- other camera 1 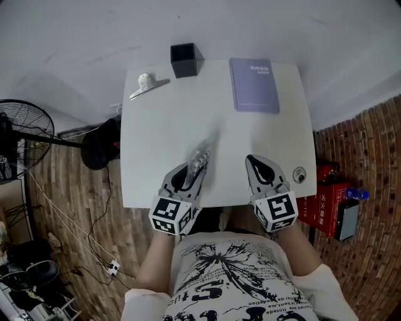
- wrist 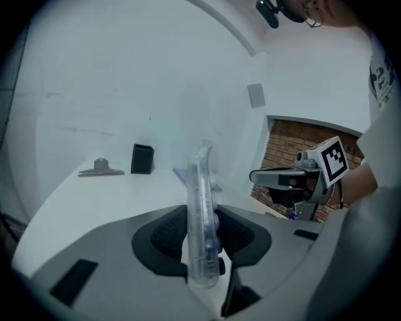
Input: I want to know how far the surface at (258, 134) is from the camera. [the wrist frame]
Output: 32.3 in.
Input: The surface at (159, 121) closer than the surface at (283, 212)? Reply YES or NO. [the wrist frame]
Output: YES.
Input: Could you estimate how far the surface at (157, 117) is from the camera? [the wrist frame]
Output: 17.4 in.
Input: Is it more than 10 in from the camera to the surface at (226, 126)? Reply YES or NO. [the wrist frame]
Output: YES.
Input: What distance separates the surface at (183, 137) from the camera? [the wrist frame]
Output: 22.0 in.
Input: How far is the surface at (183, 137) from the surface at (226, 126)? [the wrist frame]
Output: 14.9 in.
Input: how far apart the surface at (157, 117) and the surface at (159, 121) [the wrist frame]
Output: 0.8 in.
